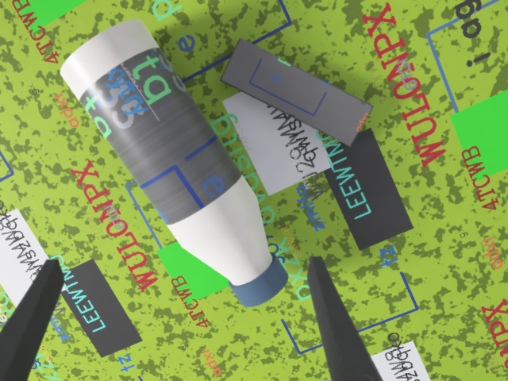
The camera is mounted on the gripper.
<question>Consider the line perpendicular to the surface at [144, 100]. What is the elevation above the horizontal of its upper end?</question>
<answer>approx. 69 degrees</answer>
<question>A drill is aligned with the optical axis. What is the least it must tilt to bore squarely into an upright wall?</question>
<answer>approx. 76 degrees</answer>
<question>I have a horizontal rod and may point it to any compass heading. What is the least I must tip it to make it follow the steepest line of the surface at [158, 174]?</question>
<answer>approx. 14 degrees</answer>
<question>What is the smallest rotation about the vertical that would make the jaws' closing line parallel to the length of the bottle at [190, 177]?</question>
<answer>approx. 57 degrees</answer>
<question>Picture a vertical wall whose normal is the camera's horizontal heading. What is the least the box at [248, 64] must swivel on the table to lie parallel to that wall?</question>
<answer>approx. 27 degrees</answer>
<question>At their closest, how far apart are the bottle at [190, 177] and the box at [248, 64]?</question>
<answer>approx. 0.7 in</answer>
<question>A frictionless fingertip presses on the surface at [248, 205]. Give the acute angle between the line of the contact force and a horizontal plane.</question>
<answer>approx. 32 degrees</answer>
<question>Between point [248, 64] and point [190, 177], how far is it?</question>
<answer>approx. 2.6 in</answer>
